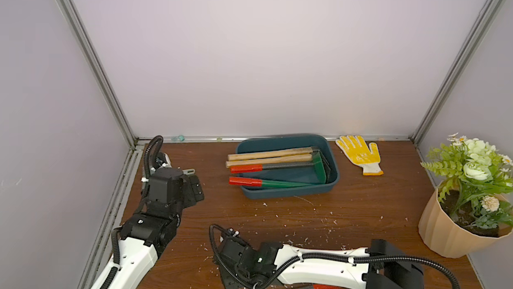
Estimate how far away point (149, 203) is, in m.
0.588
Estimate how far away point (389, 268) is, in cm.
52.2
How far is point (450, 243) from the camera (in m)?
0.835
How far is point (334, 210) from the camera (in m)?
1.024
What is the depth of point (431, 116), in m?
1.138
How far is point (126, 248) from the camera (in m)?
0.513
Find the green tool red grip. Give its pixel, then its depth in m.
(320, 172), 1.053 m
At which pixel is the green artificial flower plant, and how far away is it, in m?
(475, 180), 0.738 m
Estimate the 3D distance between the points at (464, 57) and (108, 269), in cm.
113.7
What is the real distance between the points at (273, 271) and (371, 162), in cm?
73.9
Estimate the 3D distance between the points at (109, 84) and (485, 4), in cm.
120.5
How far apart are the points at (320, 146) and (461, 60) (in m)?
0.525
